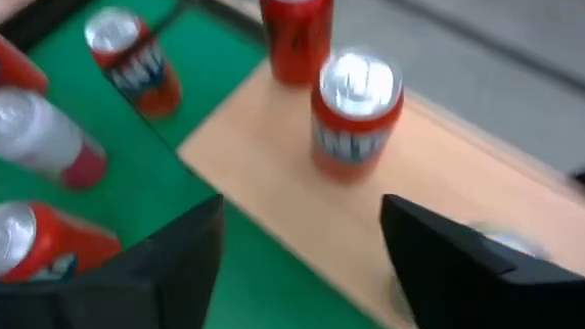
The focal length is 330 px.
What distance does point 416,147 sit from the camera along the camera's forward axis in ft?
1.099

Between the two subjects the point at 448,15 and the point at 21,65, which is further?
the point at 448,15

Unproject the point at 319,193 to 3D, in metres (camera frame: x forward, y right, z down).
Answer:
(0.322, 0.026, 0.028)

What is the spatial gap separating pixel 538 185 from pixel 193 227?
34.5cm

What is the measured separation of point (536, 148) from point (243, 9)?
4.071 ft

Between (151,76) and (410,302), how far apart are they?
0.343m

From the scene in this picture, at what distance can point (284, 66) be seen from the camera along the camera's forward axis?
0.333 m

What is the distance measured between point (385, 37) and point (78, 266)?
4.899ft

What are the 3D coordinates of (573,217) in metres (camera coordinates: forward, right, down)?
(0.302, 0.247, 0.046)

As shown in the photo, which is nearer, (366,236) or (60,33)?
(366,236)

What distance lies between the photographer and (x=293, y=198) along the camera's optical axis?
1.054 feet

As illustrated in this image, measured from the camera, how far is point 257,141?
34.6 centimetres

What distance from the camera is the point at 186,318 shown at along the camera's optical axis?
0.071 meters

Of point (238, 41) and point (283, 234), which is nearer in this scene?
point (283, 234)

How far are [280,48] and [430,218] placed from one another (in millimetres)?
256

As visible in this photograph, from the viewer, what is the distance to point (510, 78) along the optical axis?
53.71 inches

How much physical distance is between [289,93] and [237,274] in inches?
7.87

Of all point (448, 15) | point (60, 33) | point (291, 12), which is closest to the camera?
point (291, 12)

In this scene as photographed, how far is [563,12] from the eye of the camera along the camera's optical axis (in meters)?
1.485

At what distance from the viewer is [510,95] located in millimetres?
1332

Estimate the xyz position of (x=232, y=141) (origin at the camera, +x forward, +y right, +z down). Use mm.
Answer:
(348, -63, -24)

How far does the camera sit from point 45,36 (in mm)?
481

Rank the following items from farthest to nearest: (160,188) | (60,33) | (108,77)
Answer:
(60,33), (160,188), (108,77)
